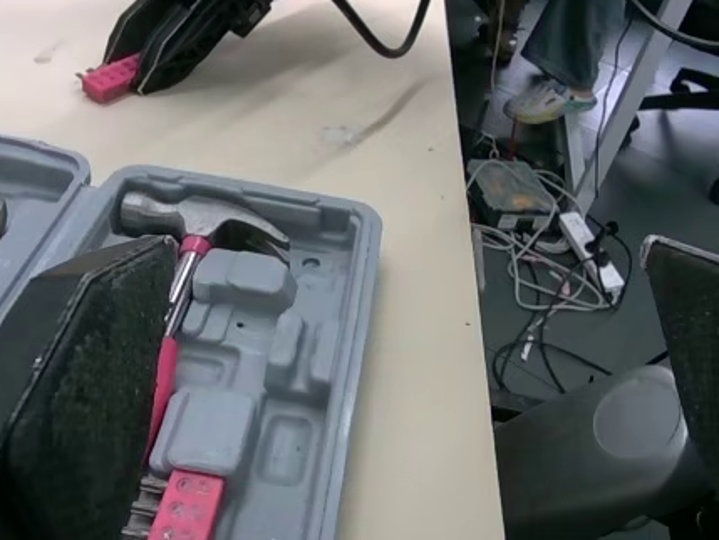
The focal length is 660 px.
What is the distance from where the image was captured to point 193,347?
0.24 m

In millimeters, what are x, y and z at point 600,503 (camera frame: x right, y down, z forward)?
(144, 139, 377)

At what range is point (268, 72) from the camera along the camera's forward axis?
1.315ft

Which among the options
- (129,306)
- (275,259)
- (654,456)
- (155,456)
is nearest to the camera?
(129,306)

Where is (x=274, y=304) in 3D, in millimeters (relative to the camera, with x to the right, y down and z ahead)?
(-33, 13, 252)

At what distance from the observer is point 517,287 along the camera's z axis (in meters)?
1.09

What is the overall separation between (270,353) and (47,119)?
19.7cm

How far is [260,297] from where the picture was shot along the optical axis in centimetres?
24.9

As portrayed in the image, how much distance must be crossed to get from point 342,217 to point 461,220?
0.271 ft

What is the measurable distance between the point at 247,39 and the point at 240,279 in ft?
0.76

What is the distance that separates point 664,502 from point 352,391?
0.24 metres

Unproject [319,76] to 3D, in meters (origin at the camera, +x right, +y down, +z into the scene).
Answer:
(-0.024, -0.117, 0.407)

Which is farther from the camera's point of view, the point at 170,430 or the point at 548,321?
the point at 548,321

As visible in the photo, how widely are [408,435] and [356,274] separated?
0.214ft

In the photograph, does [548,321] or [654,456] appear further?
[548,321]

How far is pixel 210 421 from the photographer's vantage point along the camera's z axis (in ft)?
0.67

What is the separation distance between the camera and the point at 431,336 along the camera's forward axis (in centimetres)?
27.5

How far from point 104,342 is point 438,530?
0.544 feet

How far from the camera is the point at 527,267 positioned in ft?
3.80

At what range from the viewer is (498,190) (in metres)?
1.20

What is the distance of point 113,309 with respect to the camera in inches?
2.95

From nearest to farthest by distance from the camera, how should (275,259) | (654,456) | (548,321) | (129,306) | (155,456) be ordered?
(129,306) < (155,456) < (275,259) < (654,456) < (548,321)
